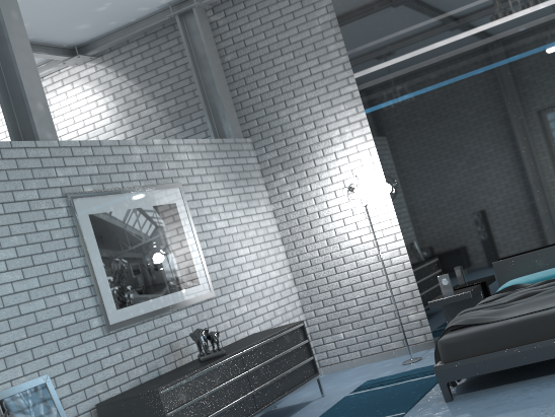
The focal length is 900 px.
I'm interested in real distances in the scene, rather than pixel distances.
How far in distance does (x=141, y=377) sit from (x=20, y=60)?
7.85 ft

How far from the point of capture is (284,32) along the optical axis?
894 cm

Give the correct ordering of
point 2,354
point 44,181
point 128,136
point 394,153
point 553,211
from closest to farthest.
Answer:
point 2,354 < point 44,181 < point 553,211 < point 394,153 < point 128,136

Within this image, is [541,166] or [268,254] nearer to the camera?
[541,166]

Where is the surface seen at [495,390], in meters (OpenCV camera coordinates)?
(1.44, 1.20, 5.83)

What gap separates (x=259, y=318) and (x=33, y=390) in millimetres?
2974

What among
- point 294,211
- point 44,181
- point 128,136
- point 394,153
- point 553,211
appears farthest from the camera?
point 128,136

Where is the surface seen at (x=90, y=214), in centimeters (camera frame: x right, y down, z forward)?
(-133, 5, 659)

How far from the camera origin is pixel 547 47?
770 centimetres

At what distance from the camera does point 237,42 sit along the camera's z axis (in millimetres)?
9176

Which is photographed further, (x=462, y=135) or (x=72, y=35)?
(x=72, y=35)

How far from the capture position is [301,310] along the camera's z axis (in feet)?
29.7

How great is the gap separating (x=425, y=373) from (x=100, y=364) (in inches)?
102

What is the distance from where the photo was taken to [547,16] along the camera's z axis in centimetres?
767

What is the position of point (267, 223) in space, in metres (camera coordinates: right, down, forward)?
(-0.09, 0.15, 8.98)

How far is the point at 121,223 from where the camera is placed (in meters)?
6.87

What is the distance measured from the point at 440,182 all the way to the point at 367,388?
6.78 feet

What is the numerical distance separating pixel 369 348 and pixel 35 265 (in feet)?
12.7

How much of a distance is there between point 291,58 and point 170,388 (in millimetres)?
4116

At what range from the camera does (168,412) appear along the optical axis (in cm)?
583

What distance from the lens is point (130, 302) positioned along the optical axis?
668 cm

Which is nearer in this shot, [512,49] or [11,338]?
[11,338]

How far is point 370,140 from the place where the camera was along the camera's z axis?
8.63 meters
